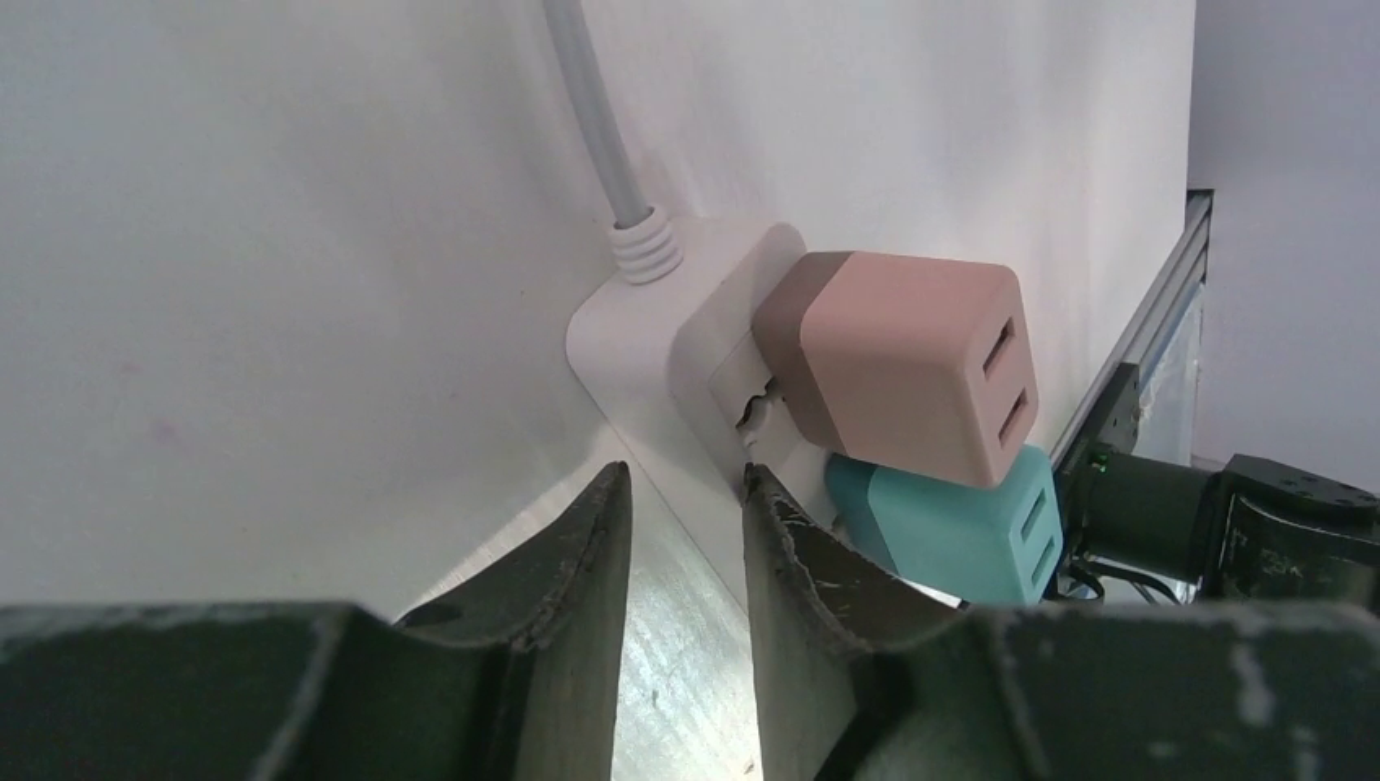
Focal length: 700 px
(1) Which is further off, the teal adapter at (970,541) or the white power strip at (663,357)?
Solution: The teal adapter is the farther one.
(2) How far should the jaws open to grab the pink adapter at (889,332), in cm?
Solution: Something like 5.2 cm.
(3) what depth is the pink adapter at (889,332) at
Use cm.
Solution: Looks like 12.2 cm.
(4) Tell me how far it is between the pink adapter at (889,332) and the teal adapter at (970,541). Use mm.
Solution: It comes to 57 mm.
